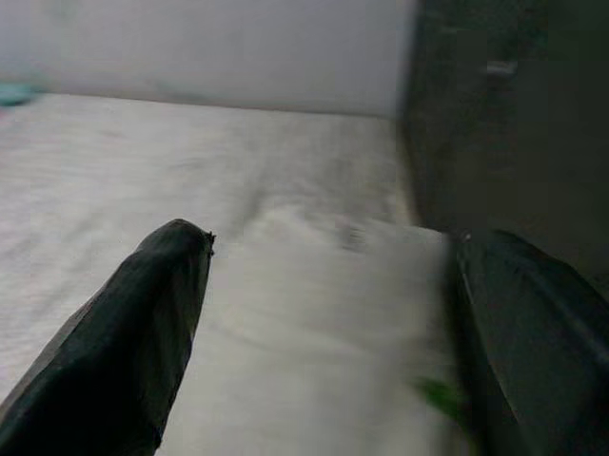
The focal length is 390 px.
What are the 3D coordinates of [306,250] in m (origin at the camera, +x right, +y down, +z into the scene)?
(0.002, 0.031, 0.480)

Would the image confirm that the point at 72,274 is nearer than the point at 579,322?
No

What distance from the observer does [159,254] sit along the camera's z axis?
76 millimetres

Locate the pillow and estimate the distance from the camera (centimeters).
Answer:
[314, 323], 37.9 centimeters

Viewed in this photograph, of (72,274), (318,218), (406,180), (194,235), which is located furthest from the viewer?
(406,180)

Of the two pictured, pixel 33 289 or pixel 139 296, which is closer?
pixel 139 296

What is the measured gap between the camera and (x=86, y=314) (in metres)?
0.06

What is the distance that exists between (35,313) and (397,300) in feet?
1.75

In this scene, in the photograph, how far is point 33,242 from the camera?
2.351 ft

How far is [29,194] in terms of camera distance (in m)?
0.86

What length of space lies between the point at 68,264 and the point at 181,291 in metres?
0.71

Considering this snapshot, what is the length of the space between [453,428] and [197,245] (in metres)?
0.31

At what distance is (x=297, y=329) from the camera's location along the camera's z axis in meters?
0.37

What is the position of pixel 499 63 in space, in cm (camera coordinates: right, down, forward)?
(20.9, -17.5, 41.7)

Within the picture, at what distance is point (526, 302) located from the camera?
0.07 m

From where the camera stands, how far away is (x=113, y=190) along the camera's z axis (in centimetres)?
87.3

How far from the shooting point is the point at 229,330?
37.2 centimetres

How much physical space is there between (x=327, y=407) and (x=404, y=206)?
60.3 centimetres
